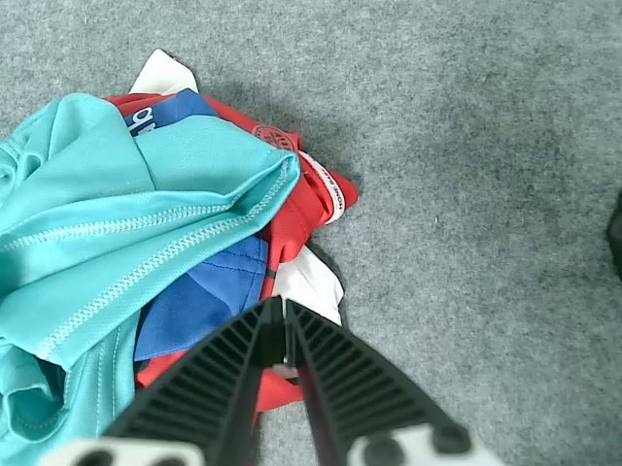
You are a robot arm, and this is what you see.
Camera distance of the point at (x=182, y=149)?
about 0.222 m
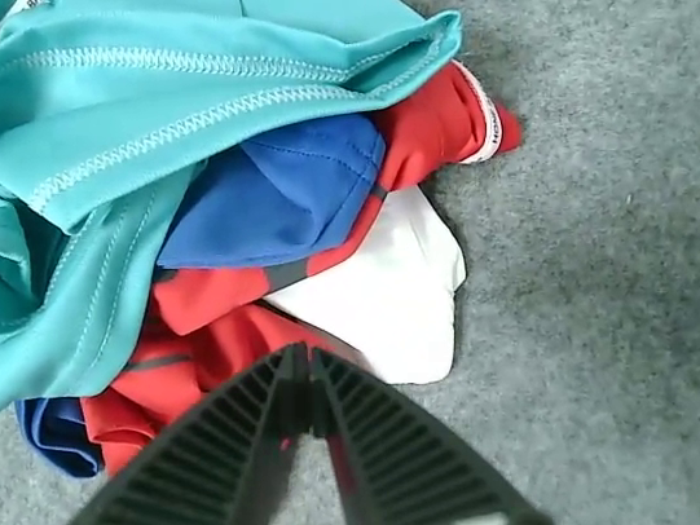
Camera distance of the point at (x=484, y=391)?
about 0.241 m
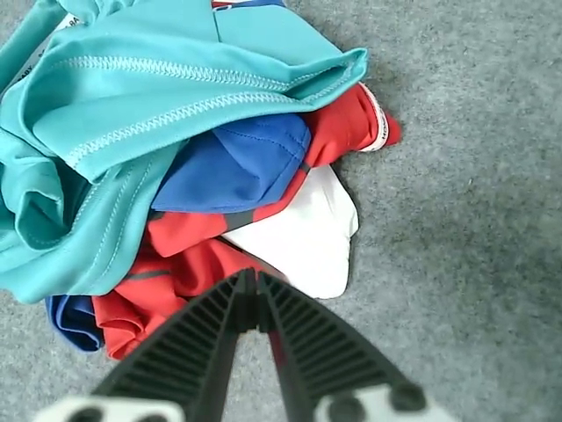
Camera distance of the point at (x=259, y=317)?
about 0.117 m
